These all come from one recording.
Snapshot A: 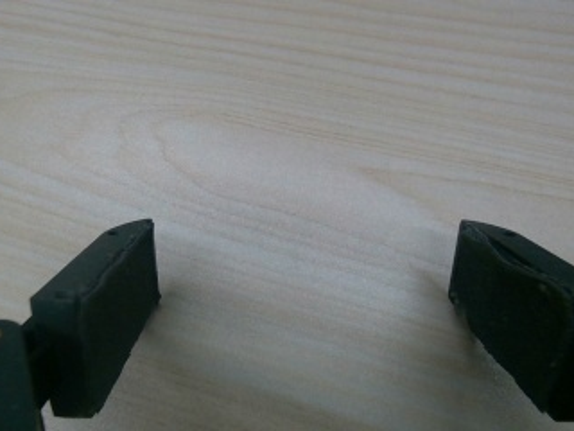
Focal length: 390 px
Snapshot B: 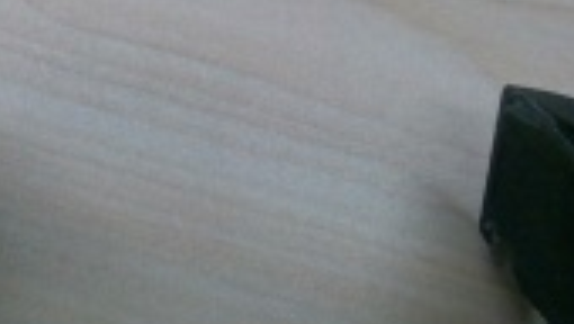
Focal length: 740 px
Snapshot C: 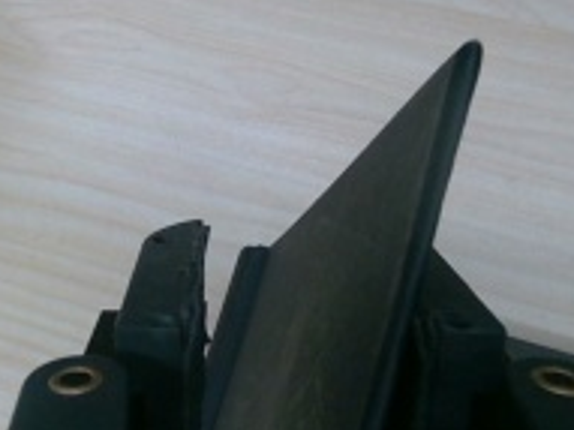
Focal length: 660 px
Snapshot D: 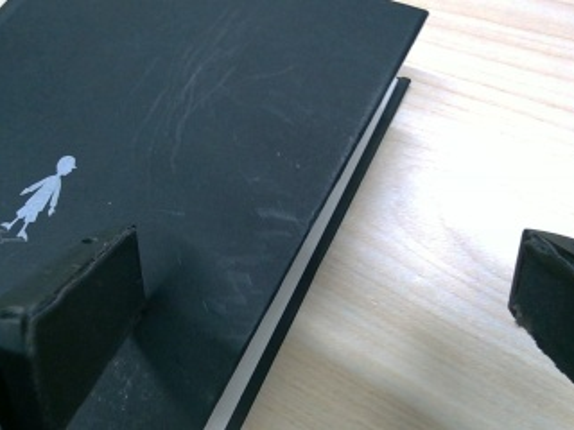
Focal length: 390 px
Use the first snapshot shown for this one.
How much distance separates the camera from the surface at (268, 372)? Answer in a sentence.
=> The camera is 9.4 centimeters from the surface at (268, 372).
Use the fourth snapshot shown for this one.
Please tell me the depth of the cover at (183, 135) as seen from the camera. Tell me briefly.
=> Maybe 10.6 centimeters.
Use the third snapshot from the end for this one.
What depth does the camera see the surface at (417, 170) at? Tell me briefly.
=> Roughly 11.4 centimeters.
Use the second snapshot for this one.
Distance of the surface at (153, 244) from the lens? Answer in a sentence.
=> I'd estimate 10.3 centimeters.
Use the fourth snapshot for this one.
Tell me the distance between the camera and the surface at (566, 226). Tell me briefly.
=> 12.6 centimeters from the camera.
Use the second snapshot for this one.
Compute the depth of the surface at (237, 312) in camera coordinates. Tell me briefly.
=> Roughly 10.1 centimeters from the viewpoint.
